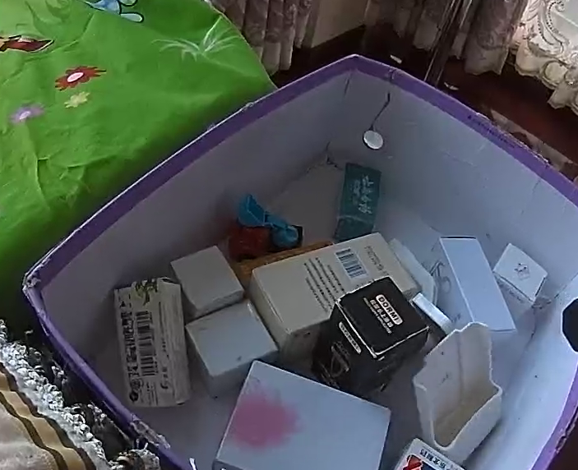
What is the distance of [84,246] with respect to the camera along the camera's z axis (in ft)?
0.787

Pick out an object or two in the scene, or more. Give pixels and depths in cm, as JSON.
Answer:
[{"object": "white plastic holder", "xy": [457, 390], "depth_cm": 28.7}, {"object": "purple cardboard box", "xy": [210, 135], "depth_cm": 29.2}]

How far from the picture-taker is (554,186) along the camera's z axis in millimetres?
340

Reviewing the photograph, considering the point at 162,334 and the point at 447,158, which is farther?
the point at 447,158

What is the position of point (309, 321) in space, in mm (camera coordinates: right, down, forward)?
(12, 50, 292)

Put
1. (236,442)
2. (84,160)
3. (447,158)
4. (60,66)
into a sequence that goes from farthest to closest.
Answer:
(447,158)
(60,66)
(84,160)
(236,442)

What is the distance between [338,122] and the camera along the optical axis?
16.73 inches

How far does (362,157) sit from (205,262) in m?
0.190

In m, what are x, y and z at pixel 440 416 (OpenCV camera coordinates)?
(0.090, 0.103, 0.274)

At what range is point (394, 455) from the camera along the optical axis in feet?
0.930

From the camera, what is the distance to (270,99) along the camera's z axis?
325 millimetres

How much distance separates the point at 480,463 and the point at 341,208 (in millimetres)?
212

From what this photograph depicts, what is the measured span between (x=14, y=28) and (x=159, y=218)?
277mm

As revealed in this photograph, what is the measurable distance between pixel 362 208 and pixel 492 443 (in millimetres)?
198

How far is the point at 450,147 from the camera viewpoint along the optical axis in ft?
1.262

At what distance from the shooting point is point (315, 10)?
1.351 meters

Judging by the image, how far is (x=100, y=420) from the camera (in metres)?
0.178

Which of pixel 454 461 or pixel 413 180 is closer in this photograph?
pixel 454 461
